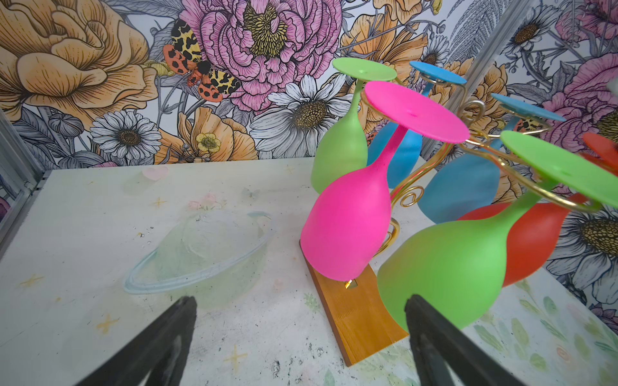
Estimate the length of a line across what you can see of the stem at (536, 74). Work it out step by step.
Actual size ≈ 11.7 cm
Edge pixels: (522, 52), (545, 87)
Apparent size = √((545 - 522)² + (87 - 52)²) = 42 px
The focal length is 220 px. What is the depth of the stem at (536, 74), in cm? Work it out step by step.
Depth = focal length · actual size / apparent size = 220 · 11.7 / 42 = 61.3 cm
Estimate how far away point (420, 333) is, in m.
0.088
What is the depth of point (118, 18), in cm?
37.2
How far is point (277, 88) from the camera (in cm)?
54.7
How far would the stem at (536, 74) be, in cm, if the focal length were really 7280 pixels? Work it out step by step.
Depth = focal length · actual size / apparent size = 7280 · 11.7 / 42 = 2028.0 cm
